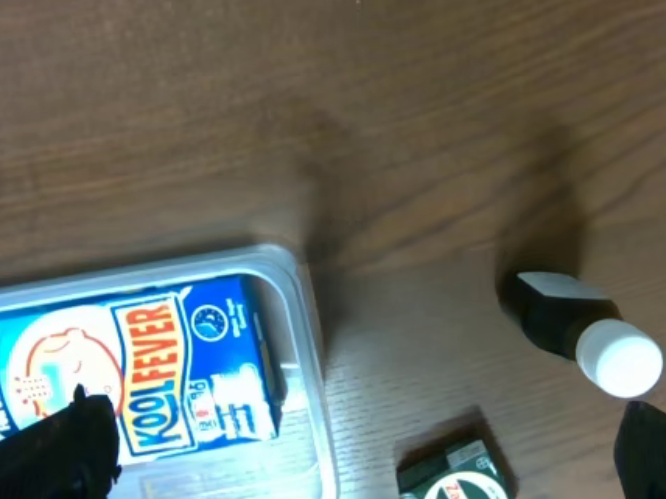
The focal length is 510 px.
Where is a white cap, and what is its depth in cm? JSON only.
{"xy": [616, 355], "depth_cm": 21.0}
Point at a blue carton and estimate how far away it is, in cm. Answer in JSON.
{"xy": [161, 347], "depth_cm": 28.8}
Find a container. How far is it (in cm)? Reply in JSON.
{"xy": [254, 488], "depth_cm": 34.2}
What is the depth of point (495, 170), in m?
0.30
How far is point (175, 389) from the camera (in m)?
0.29
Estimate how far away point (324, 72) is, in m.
0.29
